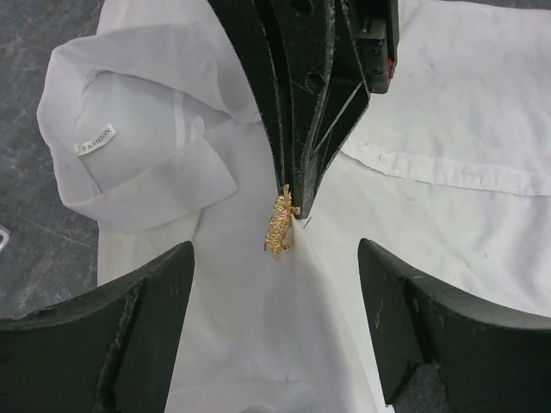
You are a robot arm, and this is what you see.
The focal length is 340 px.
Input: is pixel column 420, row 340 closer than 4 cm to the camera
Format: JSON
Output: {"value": false}
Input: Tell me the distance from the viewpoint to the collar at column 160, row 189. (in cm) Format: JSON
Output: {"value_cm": 26.5}
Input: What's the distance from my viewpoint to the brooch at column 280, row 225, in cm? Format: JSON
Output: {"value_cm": 17.8}
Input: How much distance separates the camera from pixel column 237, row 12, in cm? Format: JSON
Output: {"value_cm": 12.8}
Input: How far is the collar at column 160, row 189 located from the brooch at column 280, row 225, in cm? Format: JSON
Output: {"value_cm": 13.0}
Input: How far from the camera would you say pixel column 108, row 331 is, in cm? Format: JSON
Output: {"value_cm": 7.4}
